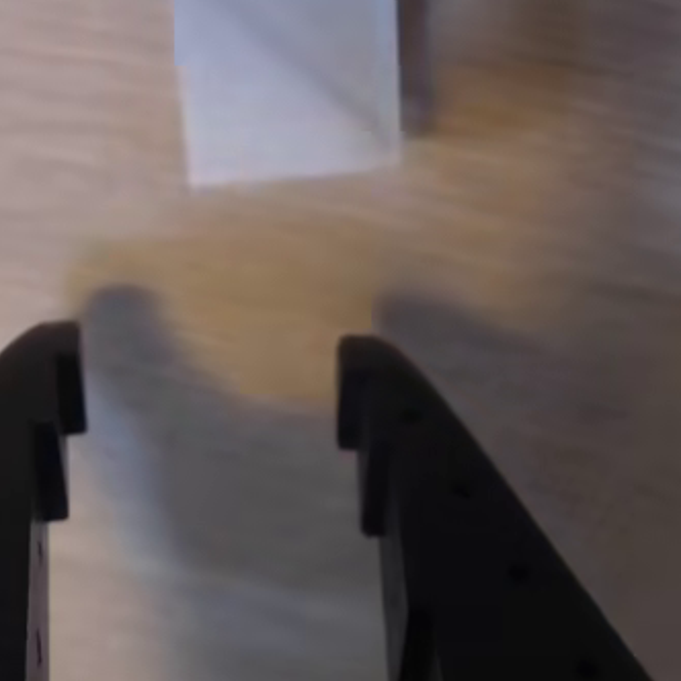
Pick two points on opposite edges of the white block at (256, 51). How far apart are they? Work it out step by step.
True size ≈ 2.6 cm
Edge pixels: (177, 58), (396, 39)
Size in the image = √((396 − 177)² + (58 − 39)²) = 220 px
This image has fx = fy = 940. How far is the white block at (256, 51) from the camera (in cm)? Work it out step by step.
Distance = focal length × true size / size in the image = 940 × 2.6 / 220 = 11.1 cm
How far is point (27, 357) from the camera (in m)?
0.118
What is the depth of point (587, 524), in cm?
14.5
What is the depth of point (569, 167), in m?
0.129
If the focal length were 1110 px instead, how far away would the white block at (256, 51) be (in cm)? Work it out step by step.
Distance = focal length × true size / size in the image = 1110 × 2.6 / 220 = 13.1 cm
